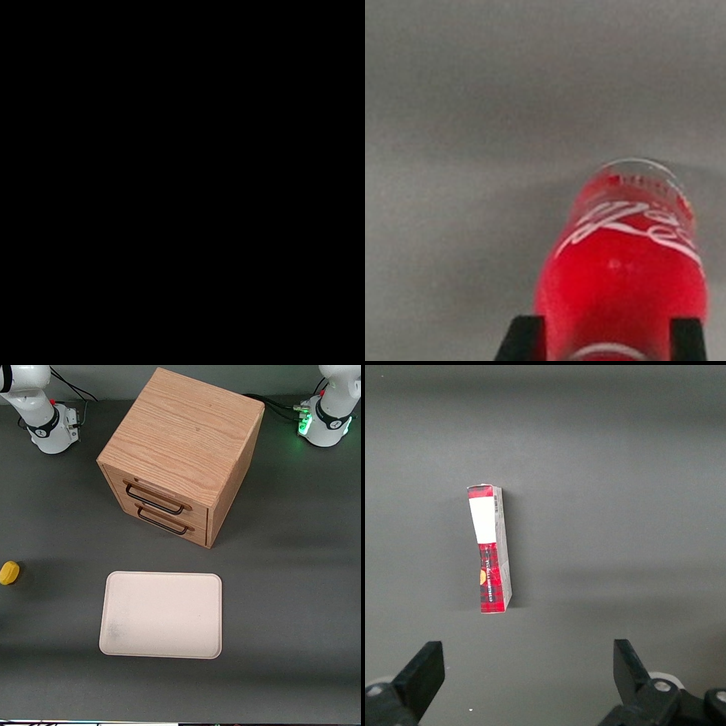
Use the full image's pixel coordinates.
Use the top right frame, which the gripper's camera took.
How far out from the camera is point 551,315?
7.10 inches

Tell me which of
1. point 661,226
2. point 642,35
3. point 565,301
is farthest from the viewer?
point 642,35

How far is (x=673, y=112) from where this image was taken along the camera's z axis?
0.987 ft

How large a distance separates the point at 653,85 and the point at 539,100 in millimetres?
50

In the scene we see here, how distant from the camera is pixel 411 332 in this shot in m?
0.338

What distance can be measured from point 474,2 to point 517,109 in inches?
1.93

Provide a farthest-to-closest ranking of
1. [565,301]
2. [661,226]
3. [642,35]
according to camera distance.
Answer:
1. [642,35]
2. [661,226]
3. [565,301]

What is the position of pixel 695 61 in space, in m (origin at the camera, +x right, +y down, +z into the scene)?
(0.064, -0.051, 0.295)

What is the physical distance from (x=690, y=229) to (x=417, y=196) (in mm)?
129

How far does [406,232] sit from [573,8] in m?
0.124

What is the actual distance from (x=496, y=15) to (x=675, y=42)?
0.078m

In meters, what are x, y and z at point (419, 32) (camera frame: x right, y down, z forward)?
(-0.054, -0.064, 0.309)

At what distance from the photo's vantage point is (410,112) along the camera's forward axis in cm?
31.7

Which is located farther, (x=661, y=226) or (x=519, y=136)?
(x=519, y=136)

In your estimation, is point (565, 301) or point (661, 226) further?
point (661, 226)

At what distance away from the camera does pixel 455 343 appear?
0.336 m

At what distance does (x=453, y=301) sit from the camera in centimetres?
33.2

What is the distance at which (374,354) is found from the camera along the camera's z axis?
342 millimetres

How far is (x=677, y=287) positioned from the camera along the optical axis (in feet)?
0.600

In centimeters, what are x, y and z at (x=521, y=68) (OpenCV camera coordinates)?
(-1.0, -4.8, 30.6)

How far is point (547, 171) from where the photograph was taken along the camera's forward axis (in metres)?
0.314

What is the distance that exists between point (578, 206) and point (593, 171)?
0.069 meters
